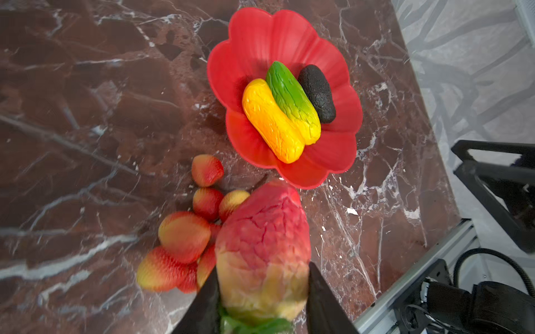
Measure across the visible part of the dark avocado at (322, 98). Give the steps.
Real span ≈ 9.1 cm
Opposite edges: (305, 67), (333, 119)
Span in the image = sqrt((333 - 305)^2 + (119 - 67)^2) = 59 px
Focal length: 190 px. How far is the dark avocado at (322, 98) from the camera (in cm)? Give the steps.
Depth = focal length * real span / span in the image = 190 * 9.1 / 59 = 29.3 cm
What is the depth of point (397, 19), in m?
0.606
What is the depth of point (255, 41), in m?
0.279
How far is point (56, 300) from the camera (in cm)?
16.9
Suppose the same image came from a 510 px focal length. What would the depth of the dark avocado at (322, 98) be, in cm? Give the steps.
Depth = focal length * real span / span in the image = 510 * 9.1 / 59 = 78.7 cm
